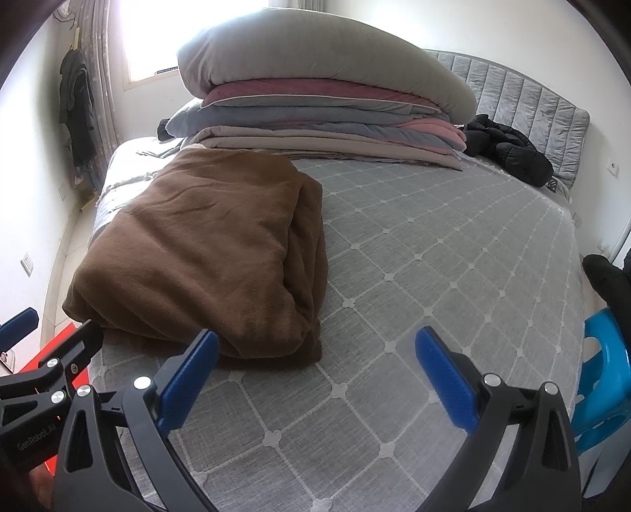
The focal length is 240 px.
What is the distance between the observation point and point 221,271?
0.610ft

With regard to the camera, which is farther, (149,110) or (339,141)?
(149,110)

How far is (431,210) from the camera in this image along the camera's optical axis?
433 mm

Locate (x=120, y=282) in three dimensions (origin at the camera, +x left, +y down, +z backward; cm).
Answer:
(15.3, 1.3, -14.5)

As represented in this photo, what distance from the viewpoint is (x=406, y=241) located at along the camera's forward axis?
35.2 cm

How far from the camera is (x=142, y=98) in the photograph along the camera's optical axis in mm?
1217

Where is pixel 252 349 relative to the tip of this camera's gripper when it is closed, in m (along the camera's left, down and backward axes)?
(0.044, 0.020, -0.022)

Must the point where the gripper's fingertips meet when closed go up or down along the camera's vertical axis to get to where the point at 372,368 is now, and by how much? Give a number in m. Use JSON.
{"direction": "down", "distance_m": 0.057}

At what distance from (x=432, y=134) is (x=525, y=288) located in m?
0.517

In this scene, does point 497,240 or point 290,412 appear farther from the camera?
point 497,240

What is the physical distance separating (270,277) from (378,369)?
0.418 feet

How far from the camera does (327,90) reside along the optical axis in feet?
1.619

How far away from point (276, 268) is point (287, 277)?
0.016 m

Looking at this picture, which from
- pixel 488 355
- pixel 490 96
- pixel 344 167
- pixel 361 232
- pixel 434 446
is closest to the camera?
pixel 434 446

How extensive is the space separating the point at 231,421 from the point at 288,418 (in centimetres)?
4.6

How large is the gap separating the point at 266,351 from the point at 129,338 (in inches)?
6.25

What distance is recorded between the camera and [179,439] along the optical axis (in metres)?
0.134

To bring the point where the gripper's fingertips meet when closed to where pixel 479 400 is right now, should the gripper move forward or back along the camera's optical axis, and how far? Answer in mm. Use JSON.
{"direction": "back", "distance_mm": 70}

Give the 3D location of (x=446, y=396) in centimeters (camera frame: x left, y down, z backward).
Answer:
(-5.0, 5.1, -7.5)

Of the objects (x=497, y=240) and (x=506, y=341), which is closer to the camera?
(x=506, y=341)

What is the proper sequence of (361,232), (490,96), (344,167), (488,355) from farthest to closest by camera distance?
(490,96)
(344,167)
(361,232)
(488,355)

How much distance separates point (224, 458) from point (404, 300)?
9.57 inches

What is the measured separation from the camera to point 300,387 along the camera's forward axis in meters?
0.187

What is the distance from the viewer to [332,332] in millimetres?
231

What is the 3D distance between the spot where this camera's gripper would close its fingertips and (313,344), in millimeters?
78

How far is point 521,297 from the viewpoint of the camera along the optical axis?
0.280m

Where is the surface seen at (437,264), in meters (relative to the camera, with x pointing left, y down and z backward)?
(-0.172, 0.000, -0.319)
